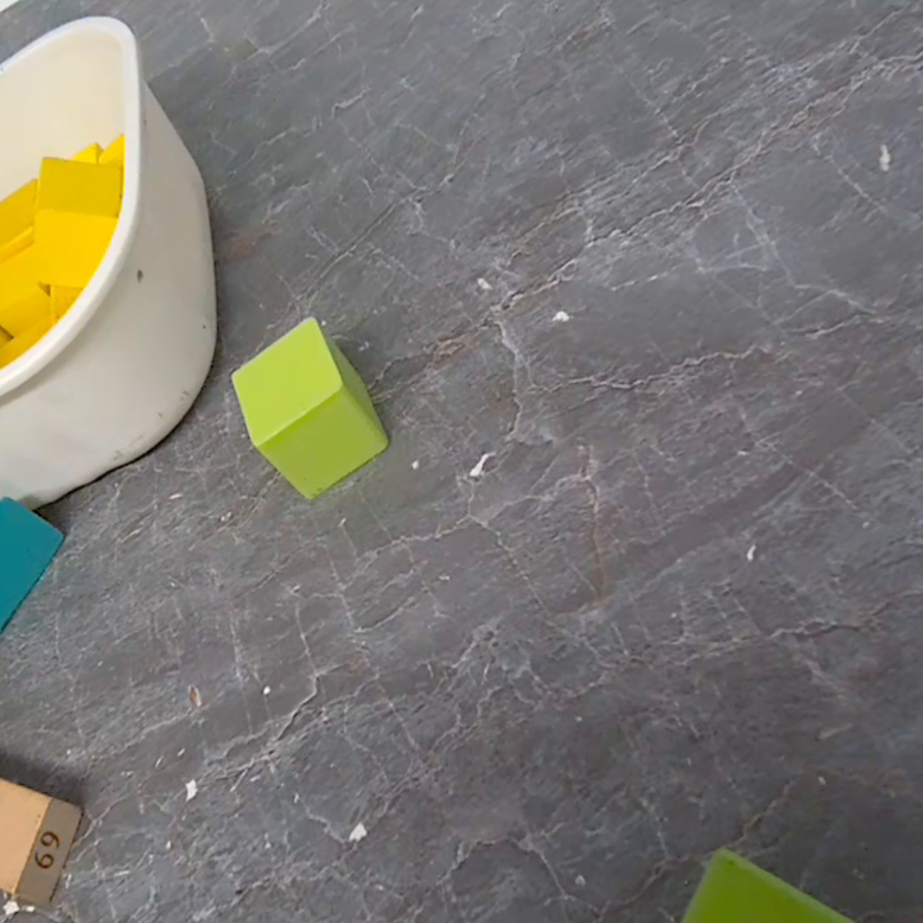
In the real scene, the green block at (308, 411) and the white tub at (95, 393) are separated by 7 cm, point to point.
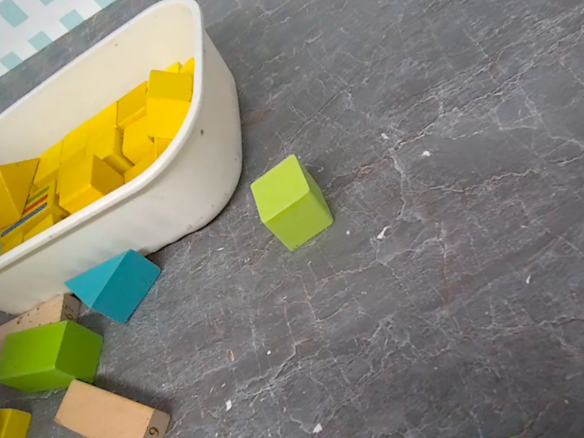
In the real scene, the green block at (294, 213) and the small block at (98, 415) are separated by 15 cm, point to point.
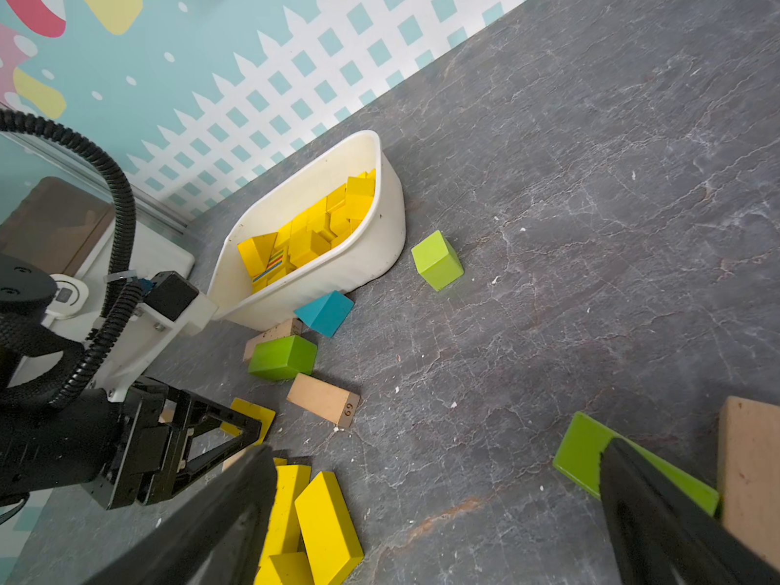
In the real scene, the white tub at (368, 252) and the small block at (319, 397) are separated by 12 cm, point to point.
